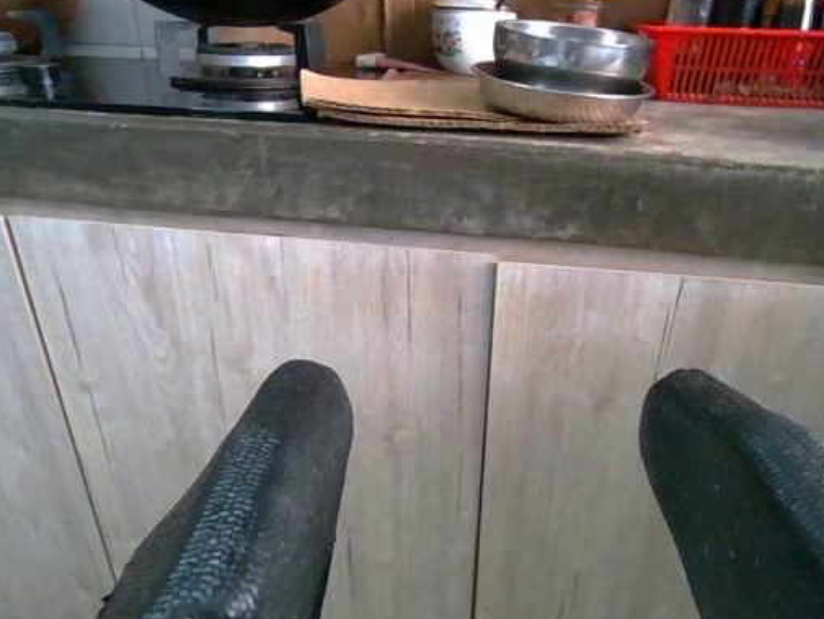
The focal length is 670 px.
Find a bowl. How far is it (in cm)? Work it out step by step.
Location: (562, 56)
Edge pixels: (494, 48), (647, 66)
Size in the image = sqrt((647 - 494)^2 + (66 - 48)^2) = 154 px
Physical size: about 13.1 cm
Depth = focal length * physical size / size in the image = 670 * 13.1 / 154 = 57.0 cm
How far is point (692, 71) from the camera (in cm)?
76.2
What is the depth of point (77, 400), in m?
0.704
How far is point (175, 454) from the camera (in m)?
0.715
